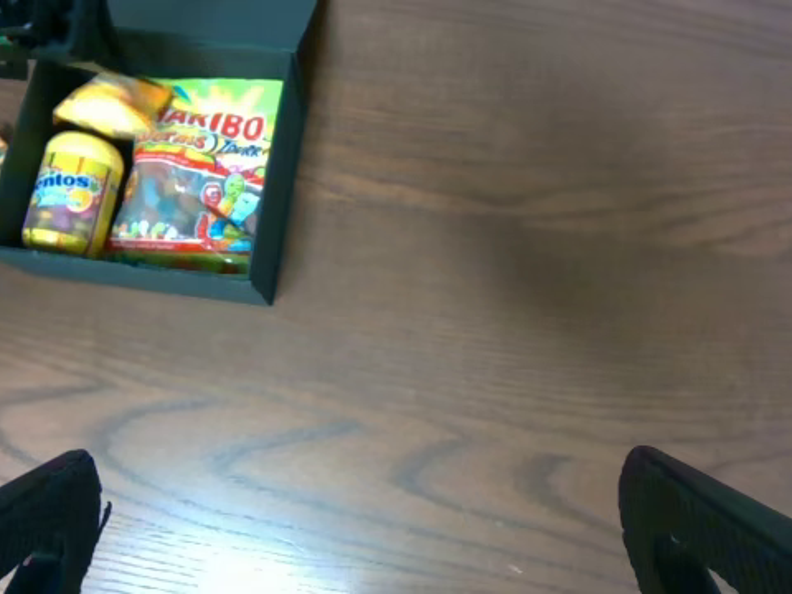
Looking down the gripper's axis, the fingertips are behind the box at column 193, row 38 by 14.6 inches.
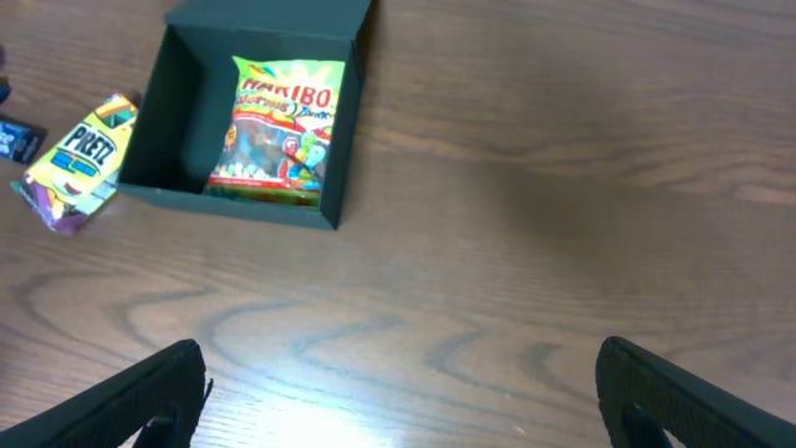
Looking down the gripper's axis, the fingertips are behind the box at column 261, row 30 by 14.6 inches.
